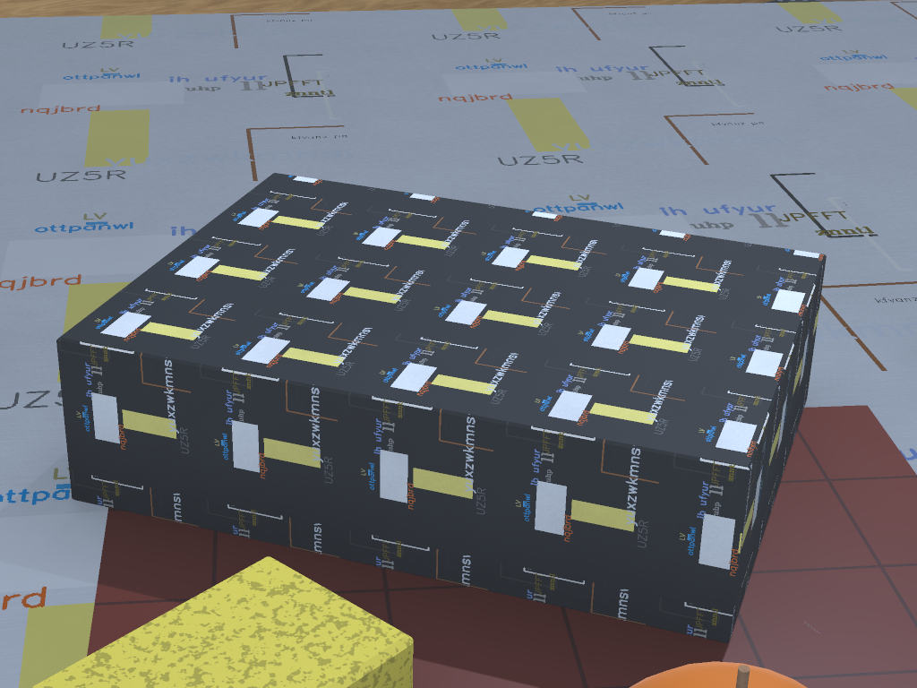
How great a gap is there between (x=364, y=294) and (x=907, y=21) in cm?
70.6

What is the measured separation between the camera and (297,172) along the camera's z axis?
32.86 inches

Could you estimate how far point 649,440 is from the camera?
468 millimetres

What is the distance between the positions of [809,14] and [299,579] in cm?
81.2

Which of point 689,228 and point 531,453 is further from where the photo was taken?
point 689,228

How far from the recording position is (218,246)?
58.8 centimetres

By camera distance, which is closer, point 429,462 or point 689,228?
point 429,462

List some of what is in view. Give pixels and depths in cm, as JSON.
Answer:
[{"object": "box", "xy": [457, 395], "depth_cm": 49.0}]

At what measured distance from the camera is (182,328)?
527mm

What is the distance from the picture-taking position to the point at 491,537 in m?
0.49

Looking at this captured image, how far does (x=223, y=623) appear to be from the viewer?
16.84 inches

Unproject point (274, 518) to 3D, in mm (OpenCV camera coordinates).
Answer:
(-60, 56, 520)

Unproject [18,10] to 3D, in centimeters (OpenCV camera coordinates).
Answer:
(-82.1, -62.2, 299.5)

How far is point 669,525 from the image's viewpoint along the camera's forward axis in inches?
18.58

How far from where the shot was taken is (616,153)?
2.860ft

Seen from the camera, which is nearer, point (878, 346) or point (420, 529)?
point (420, 529)

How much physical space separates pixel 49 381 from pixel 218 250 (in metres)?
0.09

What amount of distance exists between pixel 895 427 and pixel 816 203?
23.1cm
